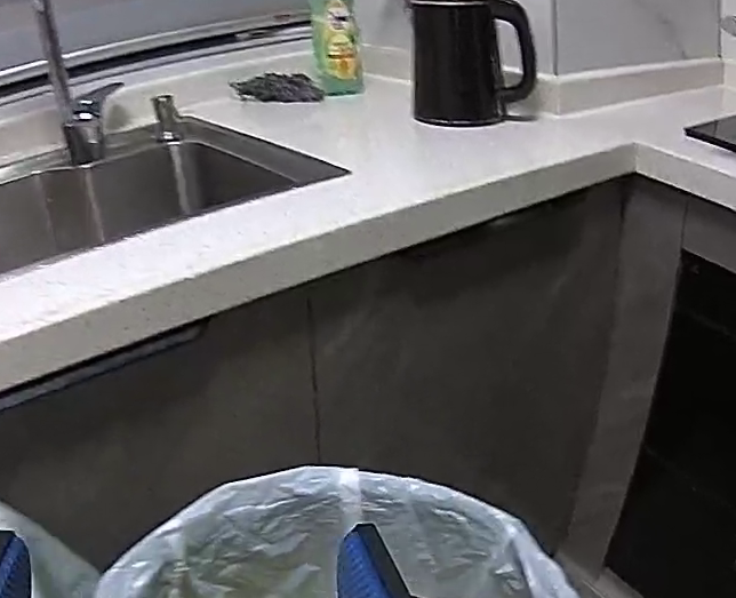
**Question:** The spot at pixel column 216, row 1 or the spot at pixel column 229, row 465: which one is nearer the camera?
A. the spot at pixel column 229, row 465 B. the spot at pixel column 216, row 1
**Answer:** A. the spot at pixel column 229, row 465

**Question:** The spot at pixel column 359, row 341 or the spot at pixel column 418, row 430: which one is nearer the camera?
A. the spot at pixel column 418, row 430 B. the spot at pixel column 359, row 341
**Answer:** B. the spot at pixel column 359, row 341

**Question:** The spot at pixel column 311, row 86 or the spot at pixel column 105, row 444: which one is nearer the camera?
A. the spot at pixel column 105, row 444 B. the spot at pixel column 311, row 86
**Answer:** A. the spot at pixel column 105, row 444

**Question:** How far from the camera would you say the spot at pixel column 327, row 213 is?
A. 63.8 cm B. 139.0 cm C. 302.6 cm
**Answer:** A. 63.8 cm

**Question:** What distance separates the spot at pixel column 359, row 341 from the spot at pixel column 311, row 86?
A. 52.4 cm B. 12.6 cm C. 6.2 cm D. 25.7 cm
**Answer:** A. 52.4 cm

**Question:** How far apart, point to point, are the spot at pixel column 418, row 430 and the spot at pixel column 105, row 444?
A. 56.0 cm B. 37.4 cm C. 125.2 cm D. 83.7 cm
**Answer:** B. 37.4 cm

